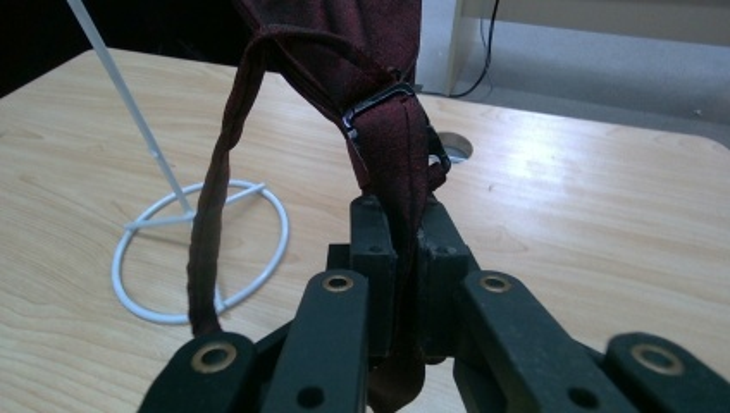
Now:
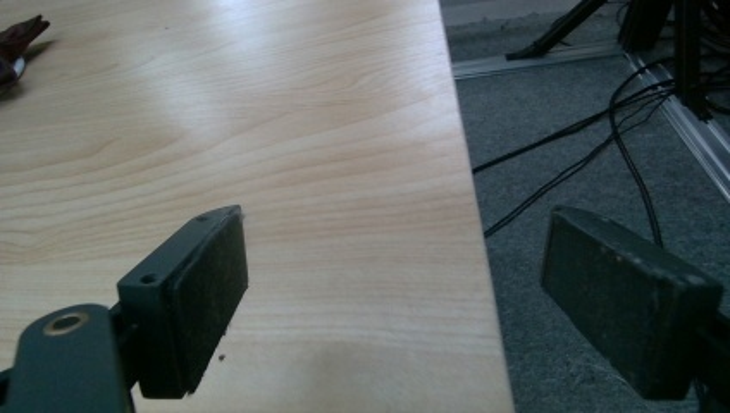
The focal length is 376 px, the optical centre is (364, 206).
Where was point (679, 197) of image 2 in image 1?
out of view
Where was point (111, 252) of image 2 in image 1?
out of view
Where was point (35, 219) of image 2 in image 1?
out of view
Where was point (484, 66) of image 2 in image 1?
hidden
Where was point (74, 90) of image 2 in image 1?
hidden
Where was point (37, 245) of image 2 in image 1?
out of view
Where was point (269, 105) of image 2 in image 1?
out of view
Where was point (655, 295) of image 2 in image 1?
on the gripper
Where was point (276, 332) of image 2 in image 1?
out of view
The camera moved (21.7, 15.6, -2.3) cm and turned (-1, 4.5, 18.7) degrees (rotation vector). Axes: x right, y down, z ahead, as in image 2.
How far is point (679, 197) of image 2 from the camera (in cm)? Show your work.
Same point in image 1: out of view, so can't triangulate
Depth ~ 82.8 cm
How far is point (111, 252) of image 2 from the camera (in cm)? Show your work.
Same point in image 1: out of view, so can't triangulate
Depth ~ 16.7 cm
